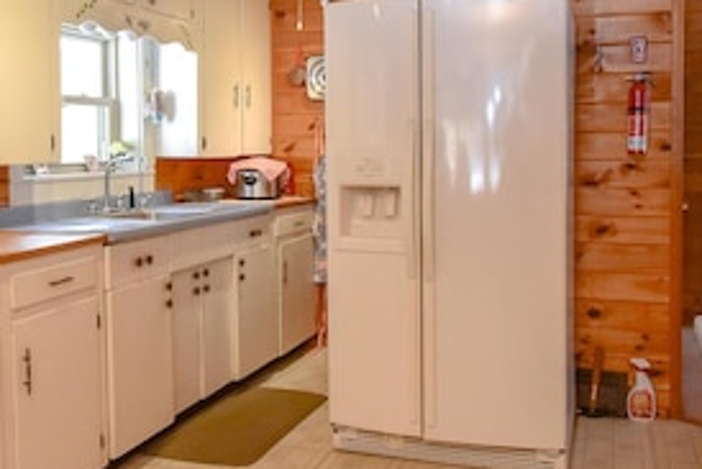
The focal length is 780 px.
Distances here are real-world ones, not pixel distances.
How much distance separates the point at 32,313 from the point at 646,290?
8.24ft

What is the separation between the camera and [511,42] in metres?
2.75

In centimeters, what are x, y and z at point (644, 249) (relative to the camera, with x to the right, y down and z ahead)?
(129, 6, 346)

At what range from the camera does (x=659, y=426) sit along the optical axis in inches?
136

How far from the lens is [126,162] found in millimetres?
3986

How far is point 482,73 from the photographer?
9.17 feet

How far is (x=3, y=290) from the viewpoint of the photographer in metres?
2.37

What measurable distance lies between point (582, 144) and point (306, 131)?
1928mm

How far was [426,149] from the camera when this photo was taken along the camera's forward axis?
289 centimetres

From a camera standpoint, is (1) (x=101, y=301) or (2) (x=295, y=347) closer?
(1) (x=101, y=301)

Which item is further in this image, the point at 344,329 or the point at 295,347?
the point at 295,347

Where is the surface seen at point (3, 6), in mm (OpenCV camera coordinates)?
(-1247, -825, 2738)

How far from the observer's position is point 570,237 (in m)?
2.98

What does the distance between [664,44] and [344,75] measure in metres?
1.44

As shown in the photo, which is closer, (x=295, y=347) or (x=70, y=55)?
(x=70, y=55)

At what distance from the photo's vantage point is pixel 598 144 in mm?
3469

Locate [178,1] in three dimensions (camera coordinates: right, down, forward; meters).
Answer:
(-0.87, -1.18, 3.83)

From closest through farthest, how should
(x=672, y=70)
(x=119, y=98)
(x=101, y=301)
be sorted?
(x=101, y=301)
(x=672, y=70)
(x=119, y=98)

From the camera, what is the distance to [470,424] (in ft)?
9.82

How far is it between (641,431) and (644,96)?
143 cm

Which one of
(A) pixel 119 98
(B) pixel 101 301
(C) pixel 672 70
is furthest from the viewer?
(A) pixel 119 98

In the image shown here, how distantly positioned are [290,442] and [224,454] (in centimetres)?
28

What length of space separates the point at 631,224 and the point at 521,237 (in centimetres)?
89
